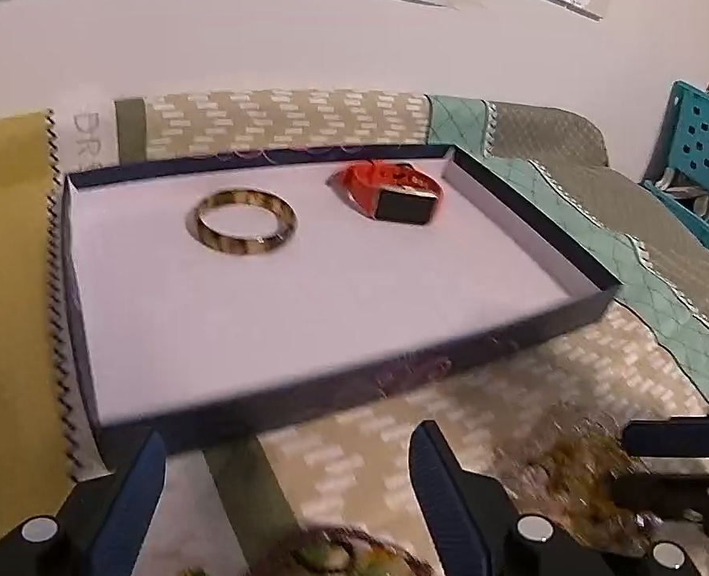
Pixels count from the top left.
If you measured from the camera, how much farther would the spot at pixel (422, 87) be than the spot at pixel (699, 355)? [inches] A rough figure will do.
Depth difference is 7 inches.
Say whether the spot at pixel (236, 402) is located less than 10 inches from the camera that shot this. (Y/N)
Y
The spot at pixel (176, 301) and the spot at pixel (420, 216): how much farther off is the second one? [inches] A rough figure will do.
Around 4 inches deeper.
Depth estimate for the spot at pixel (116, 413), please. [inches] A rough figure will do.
It's roughly 7 inches from the lens.
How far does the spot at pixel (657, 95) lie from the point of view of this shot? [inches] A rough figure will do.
Somewhere near 28 inches.
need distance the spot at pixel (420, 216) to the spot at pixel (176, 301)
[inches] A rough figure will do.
roughly 7 inches
